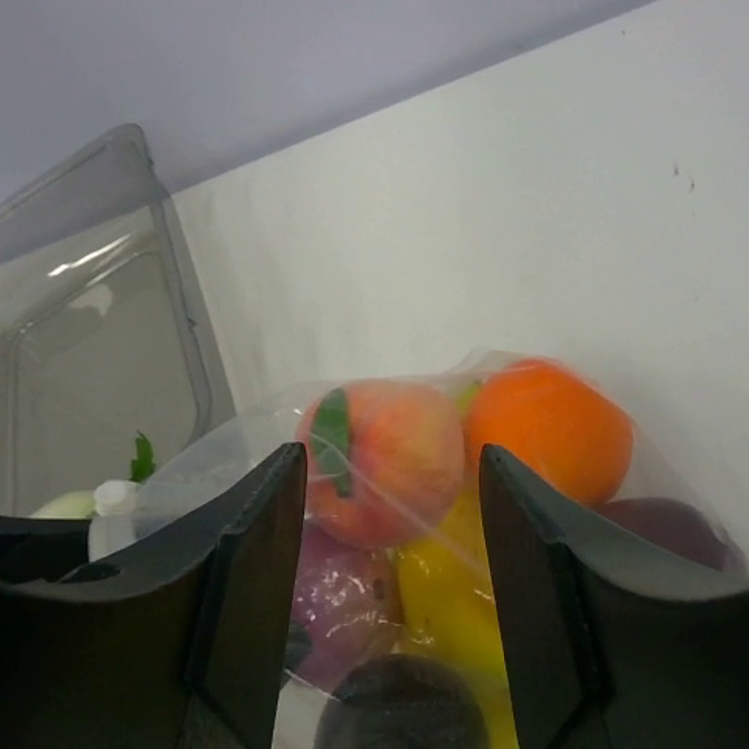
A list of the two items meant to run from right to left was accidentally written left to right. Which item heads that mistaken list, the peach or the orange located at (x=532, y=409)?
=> The peach.
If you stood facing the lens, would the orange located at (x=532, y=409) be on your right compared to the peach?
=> No.
